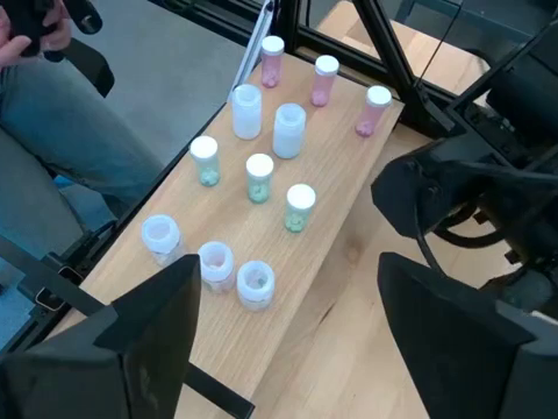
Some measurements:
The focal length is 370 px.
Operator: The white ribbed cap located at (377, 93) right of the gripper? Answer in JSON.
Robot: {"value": true}
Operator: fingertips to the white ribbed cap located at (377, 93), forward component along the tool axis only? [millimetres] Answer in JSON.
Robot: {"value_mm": 337}
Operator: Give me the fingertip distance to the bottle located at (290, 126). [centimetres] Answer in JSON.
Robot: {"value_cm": 31.0}
